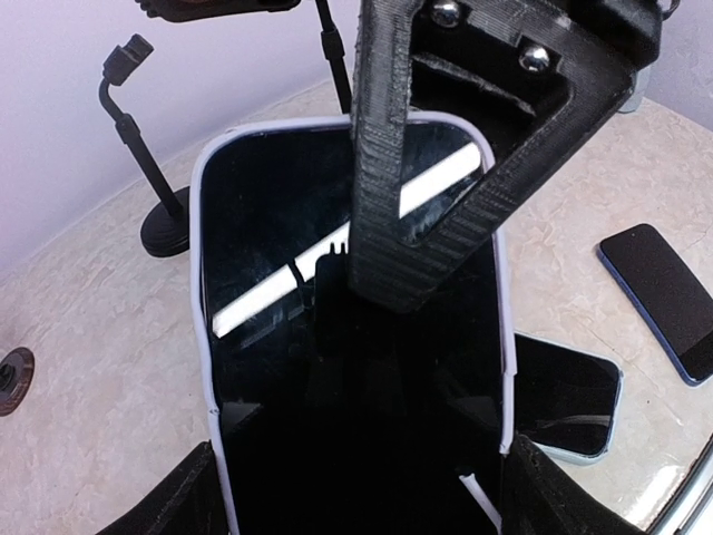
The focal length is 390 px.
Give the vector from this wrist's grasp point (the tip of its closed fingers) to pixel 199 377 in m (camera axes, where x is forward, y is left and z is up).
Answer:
(0.202, 0.130, -0.038)

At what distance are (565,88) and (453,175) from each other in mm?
33

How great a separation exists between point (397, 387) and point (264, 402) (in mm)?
30

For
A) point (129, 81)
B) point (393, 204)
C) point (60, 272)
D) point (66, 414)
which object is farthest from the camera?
point (129, 81)

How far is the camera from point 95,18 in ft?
1.300

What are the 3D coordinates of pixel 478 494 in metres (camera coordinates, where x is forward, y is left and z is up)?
(0.082, -0.029, -0.055)

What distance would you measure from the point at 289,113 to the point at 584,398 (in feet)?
1.809

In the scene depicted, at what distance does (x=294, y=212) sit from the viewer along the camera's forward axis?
0.088 meters

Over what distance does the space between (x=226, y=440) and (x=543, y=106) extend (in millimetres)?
106

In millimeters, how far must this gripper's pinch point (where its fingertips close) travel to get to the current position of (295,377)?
32

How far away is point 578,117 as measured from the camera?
69 millimetres

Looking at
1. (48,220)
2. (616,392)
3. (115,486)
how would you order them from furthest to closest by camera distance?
(48,220) → (115,486) → (616,392)

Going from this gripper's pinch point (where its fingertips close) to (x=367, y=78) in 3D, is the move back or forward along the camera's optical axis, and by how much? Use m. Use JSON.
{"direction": "back", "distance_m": 0.019}

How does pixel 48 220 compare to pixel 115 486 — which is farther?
pixel 48 220

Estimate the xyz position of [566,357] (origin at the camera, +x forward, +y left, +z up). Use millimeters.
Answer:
(236, -141, -60)

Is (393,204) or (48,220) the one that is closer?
(393,204)

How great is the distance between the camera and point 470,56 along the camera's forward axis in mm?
77

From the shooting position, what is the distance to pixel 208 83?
0.560 metres

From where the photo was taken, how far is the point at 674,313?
23.3cm

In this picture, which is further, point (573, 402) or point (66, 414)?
point (66, 414)

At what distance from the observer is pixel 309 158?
0.088m

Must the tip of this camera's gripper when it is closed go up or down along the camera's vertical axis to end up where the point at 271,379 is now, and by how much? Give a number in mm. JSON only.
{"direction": "up", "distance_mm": 26}

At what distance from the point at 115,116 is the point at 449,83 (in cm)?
37.2

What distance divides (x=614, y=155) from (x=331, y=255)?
43.5 cm

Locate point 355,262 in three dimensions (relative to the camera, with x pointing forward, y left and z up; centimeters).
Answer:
(8.3, 0.0, 0.1)

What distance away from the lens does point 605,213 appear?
0.322 meters

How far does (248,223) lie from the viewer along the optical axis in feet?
0.288
